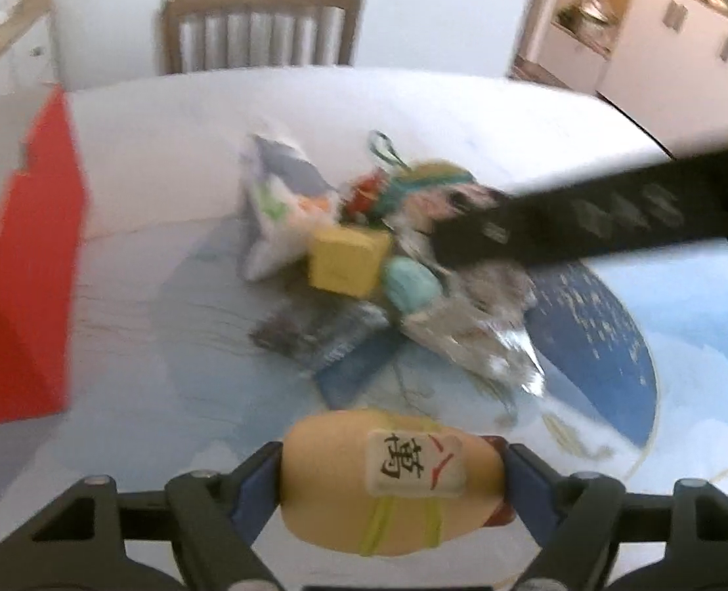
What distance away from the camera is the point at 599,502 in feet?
0.27

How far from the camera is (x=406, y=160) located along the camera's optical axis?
448mm

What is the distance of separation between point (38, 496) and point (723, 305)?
1.801 ft

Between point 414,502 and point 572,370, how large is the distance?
21.8cm

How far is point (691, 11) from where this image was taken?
166.4 cm

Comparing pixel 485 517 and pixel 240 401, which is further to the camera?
pixel 240 401

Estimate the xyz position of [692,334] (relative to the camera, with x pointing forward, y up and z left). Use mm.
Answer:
(340, -27, -271)

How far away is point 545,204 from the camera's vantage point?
9.6cm

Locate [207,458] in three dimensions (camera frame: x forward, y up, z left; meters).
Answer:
(0.233, -0.082, 0.082)

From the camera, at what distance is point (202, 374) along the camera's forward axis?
26.7cm

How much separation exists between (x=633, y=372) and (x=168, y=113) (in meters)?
0.50

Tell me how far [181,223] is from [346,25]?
2.888ft

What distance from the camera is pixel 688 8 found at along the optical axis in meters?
1.68

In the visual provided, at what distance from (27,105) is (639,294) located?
0.51 m

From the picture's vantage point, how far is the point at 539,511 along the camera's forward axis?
0.10 metres

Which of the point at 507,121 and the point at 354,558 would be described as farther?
the point at 507,121

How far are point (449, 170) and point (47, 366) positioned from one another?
0.29 meters

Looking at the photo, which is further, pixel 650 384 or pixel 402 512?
pixel 650 384

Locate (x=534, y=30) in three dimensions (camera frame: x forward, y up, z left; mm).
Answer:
(2774, 1790, -1081)

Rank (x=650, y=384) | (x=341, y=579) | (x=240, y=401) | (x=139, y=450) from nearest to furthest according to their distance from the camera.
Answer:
(x=341, y=579), (x=139, y=450), (x=240, y=401), (x=650, y=384)

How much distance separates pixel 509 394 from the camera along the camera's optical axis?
28.1 centimetres

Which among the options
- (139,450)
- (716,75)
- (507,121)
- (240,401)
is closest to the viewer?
(139,450)

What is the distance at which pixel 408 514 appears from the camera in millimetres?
121
